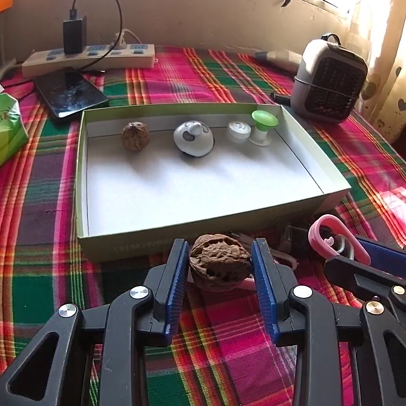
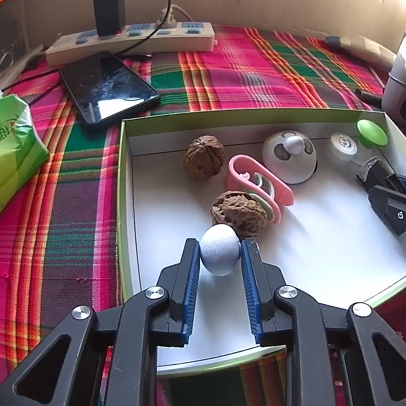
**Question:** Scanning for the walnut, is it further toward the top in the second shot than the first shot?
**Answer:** yes

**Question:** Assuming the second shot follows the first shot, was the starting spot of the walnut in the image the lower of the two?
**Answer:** yes

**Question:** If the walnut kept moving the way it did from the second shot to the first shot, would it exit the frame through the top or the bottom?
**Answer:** the bottom

